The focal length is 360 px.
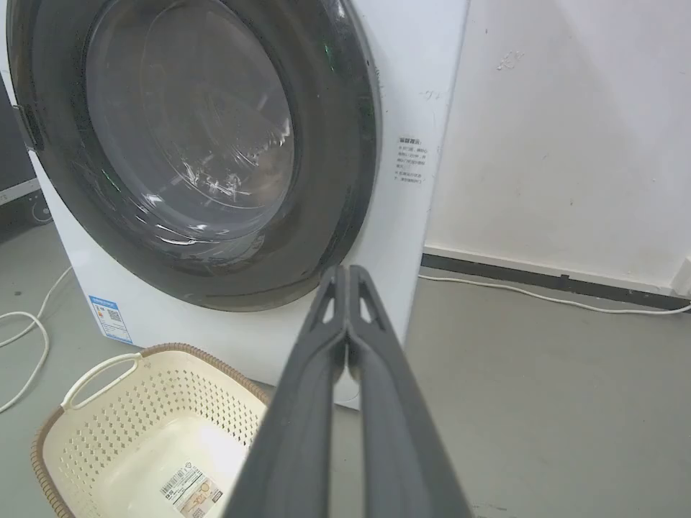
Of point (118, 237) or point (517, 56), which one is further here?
point (517, 56)

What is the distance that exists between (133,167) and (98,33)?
0.17 metres

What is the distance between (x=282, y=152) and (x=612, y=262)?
907 millimetres

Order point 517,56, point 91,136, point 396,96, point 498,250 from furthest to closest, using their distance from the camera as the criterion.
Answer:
1. point 498,250
2. point 517,56
3. point 91,136
4. point 396,96

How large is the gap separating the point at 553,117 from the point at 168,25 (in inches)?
30.38

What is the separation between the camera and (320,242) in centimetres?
40.1

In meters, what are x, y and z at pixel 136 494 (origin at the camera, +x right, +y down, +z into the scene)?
(-0.311, 0.351, 0.504)

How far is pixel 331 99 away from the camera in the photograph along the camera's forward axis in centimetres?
32.4

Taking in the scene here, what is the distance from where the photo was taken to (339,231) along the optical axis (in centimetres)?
38.4

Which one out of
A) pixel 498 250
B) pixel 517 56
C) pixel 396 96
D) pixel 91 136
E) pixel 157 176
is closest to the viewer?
pixel 396 96

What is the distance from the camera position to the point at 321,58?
12.24 inches

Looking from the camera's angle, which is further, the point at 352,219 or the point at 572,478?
the point at 572,478

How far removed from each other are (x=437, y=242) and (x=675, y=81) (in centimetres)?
60.4

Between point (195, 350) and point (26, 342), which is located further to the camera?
point (26, 342)

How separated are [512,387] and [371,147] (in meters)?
0.61

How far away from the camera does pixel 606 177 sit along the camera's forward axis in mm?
811

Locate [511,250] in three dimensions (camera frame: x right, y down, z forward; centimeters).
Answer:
(44.9, -2.2, 96.0)

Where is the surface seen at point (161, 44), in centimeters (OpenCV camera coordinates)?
(-22.5, -26.3, 41.6)

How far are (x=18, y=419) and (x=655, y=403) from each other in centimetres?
120.7

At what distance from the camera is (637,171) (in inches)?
31.01

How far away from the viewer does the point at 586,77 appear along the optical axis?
72.5 centimetres

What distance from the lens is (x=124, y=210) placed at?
0.51 metres

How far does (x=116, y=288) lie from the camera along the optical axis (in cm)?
62.9
